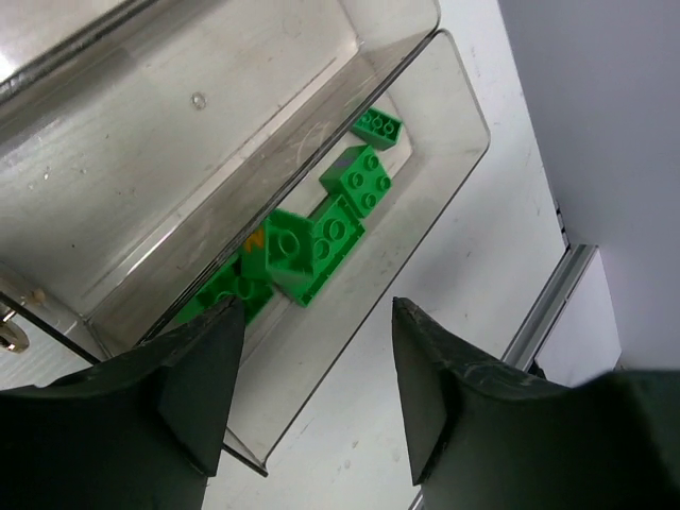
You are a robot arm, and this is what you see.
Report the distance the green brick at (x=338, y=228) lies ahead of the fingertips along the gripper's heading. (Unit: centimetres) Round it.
9
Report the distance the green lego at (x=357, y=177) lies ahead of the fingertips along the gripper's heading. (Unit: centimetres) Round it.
11
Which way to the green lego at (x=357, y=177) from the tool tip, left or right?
right
